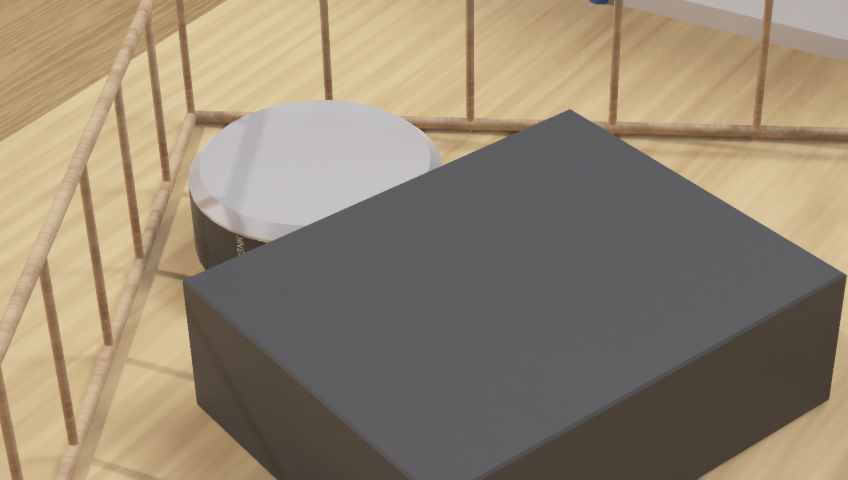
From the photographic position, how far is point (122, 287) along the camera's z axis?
610 mm

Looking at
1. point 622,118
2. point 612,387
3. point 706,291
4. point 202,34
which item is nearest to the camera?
point 612,387

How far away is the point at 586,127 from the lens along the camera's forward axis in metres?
0.595

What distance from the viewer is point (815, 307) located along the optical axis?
20.66 inches

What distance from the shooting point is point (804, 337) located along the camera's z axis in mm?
529

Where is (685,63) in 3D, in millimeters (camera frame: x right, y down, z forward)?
(104, -70, 724)

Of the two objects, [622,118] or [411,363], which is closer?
[411,363]

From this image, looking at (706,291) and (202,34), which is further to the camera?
(202,34)

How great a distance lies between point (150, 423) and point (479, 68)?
0.775 ft

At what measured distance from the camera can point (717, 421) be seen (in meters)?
0.519

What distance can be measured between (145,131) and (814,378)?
279 mm

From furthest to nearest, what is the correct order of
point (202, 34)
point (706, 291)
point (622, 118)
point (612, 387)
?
1. point (202, 34)
2. point (622, 118)
3. point (706, 291)
4. point (612, 387)

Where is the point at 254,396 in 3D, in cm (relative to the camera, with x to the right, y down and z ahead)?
(-4.8, 4.5, 52.1)

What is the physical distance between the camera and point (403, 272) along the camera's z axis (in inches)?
20.92

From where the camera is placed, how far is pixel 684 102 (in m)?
0.700

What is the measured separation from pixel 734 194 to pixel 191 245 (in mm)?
192

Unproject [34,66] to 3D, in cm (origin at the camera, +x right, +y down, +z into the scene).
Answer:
(-50.7, -22.6, 237.1)

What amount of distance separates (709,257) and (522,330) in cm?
6.5

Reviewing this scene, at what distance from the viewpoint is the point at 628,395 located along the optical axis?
0.485 metres

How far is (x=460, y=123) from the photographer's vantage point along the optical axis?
0.683 metres

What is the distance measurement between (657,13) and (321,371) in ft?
1.045

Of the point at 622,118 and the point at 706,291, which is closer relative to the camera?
the point at 706,291

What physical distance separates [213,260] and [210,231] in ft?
0.038
